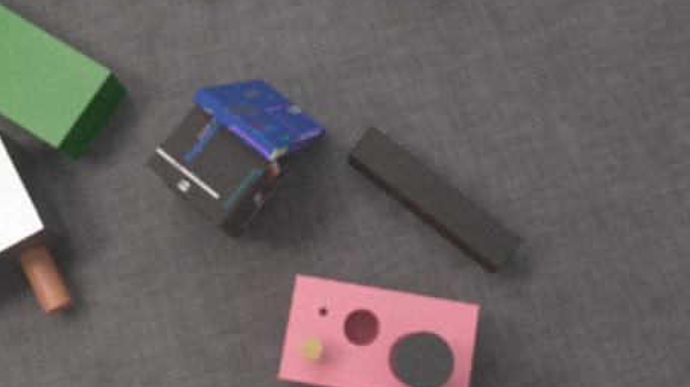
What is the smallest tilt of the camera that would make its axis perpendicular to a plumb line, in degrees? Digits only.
80
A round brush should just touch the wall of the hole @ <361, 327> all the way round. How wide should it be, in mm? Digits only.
19
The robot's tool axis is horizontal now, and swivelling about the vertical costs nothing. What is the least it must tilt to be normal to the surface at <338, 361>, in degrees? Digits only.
90
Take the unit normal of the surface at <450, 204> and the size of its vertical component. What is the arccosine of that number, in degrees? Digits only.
0
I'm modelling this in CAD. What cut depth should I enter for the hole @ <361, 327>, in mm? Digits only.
27
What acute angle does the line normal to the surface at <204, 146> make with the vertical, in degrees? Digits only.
0
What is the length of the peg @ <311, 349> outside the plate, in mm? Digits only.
18
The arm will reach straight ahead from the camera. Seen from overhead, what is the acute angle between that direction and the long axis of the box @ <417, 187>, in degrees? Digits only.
54
